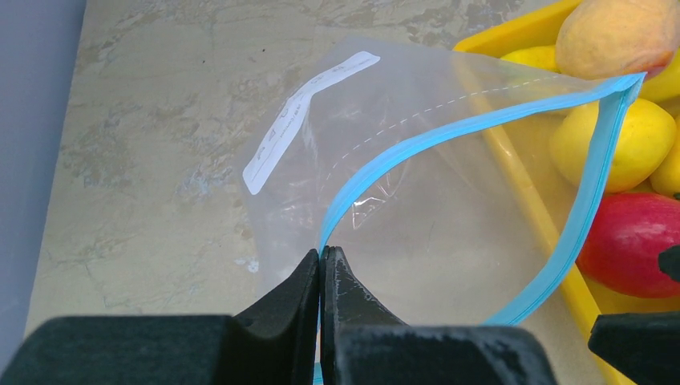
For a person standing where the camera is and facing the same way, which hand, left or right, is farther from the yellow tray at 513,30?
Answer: left
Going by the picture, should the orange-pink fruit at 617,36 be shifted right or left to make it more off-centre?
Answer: right
